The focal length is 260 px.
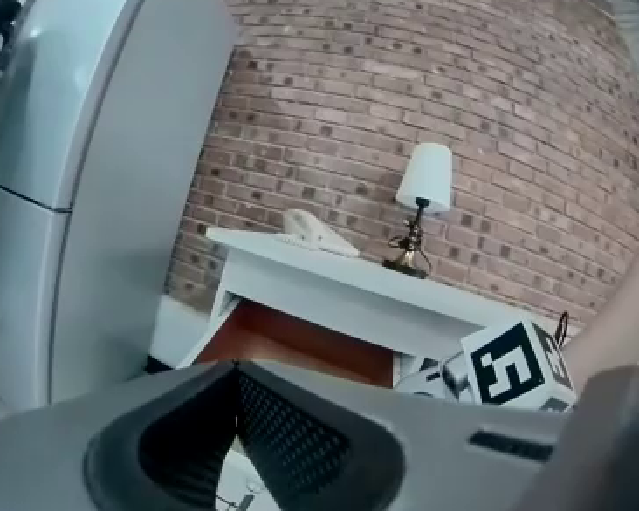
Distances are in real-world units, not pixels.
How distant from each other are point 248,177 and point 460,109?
81.2cm

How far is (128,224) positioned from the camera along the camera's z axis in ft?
1.855

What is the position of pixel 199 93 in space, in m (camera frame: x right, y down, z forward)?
(-0.358, -0.537, 0.702)

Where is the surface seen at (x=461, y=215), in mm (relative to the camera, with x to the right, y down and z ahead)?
(491, -128, 911)

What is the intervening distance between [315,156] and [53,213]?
31.58 inches

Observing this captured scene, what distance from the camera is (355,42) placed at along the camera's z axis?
86.8cm

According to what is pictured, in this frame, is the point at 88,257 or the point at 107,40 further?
the point at 88,257

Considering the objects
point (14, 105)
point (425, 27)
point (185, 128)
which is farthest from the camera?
point (425, 27)

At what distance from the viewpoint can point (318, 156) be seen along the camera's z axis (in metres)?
0.901

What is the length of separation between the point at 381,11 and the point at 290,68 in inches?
18.30

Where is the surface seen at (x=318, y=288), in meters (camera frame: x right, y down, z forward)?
(0.000, 0.046, 0.375)

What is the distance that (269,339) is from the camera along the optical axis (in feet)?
1.642

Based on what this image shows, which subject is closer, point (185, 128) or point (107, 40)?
point (107, 40)

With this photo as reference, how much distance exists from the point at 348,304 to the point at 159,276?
74.9 centimetres

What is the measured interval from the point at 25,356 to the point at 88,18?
0.818m

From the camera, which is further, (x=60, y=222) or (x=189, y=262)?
(x=189, y=262)

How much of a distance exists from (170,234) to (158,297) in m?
0.258

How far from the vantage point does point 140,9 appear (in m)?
0.343

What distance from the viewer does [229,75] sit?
0.877 meters

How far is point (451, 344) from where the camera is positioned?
36.2cm

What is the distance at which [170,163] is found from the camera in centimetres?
67.0

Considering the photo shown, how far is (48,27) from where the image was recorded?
11.03 inches

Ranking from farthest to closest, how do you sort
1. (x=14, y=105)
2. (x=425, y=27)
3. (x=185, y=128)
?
1. (x=425, y=27)
2. (x=185, y=128)
3. (x=14, y=105)
